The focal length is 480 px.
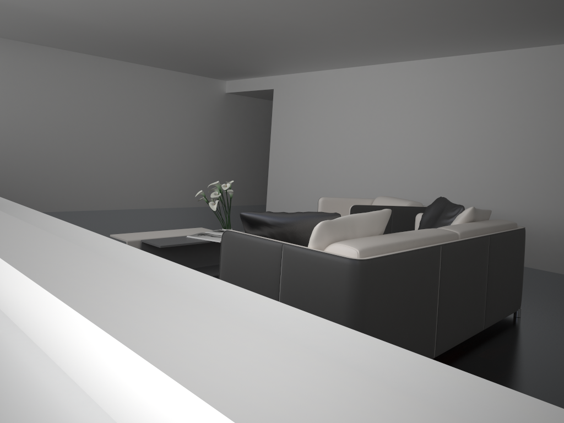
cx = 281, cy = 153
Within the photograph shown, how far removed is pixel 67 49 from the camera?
7.45m

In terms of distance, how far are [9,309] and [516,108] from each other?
5.96 m

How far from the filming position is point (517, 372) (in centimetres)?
261

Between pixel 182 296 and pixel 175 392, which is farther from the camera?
pixel 182 296

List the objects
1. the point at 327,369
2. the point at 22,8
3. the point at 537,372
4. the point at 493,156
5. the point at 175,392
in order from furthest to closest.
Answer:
the point at 493,156 > the point at 22,8 > the point at 537,372 > the point at 327,369 > the point at 175,392

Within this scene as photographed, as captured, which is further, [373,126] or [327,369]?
[373,126]

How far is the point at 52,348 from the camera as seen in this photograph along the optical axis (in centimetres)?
47

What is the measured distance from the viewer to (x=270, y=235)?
249 centimetres

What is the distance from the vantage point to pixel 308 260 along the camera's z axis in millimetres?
2232

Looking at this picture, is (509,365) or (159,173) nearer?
(509,365)

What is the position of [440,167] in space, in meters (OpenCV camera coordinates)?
(2.06, 0.19, 6.29)

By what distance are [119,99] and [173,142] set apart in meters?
1.26

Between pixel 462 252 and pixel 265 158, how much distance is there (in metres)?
7.83

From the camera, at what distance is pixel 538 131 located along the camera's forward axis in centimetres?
546

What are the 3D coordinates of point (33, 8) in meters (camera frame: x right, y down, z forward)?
(-2.69, -1.56, 5.24)

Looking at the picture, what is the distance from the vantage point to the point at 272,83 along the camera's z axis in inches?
342

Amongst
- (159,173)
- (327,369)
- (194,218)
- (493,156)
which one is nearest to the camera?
(327,369)

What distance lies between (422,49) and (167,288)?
593 centimetres

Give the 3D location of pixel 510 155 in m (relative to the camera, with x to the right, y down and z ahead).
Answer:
(2.67, 0.02, 5.67)

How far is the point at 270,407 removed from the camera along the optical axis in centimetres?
29

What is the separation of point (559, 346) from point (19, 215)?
3158 mm

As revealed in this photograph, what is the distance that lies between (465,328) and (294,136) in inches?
220

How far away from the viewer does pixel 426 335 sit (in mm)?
2502
